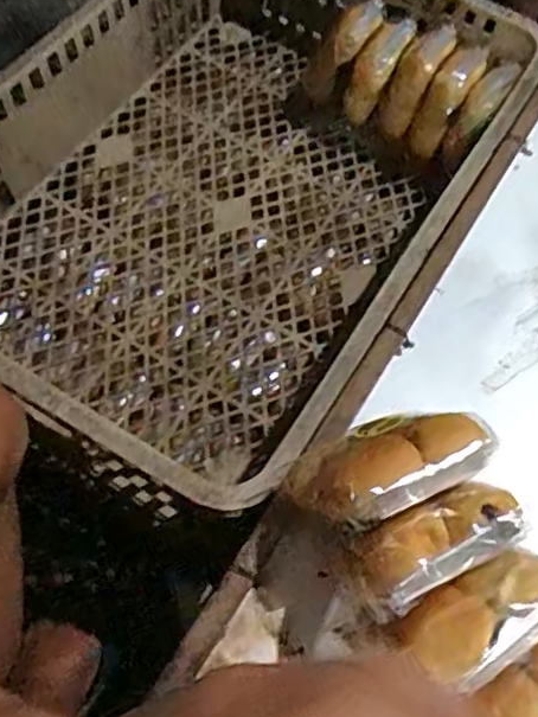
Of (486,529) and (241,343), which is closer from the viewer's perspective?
(486,529)

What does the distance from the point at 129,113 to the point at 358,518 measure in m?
0.599

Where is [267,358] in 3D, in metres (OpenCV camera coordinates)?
(-0.002, 0.000, 0.689)

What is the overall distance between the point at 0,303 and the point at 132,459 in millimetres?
293

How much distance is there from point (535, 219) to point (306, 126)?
1.036 feet

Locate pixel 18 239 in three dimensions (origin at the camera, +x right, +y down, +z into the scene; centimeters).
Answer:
(-25.7, -12.2, 73.5)

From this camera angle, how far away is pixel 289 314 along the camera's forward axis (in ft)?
2.328

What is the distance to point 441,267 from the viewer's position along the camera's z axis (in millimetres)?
575

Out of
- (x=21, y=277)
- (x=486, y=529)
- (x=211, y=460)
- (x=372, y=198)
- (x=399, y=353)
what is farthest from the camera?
(x=372, y=198)

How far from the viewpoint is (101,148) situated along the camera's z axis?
0.784m

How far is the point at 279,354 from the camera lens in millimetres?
692

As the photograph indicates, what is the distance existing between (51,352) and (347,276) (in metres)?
0.303

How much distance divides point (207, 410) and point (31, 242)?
0.263 m

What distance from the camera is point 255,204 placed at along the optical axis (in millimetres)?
771

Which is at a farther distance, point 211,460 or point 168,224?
point 168,224

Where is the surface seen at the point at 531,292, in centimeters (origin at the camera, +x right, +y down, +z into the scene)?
(21.2, -5.4, 57.2)

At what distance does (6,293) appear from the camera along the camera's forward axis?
2.333ft

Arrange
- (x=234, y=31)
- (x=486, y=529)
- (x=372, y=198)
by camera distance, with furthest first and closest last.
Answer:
(x=234, y=31)
(x=372, y=198)
(x=486, y=529)

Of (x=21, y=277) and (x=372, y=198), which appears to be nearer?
(x=21, y=277)

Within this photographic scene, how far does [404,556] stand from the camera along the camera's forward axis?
14.84 inches

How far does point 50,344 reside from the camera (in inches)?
27.30

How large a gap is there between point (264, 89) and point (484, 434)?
589 millimetres

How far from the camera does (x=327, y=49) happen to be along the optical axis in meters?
0.783
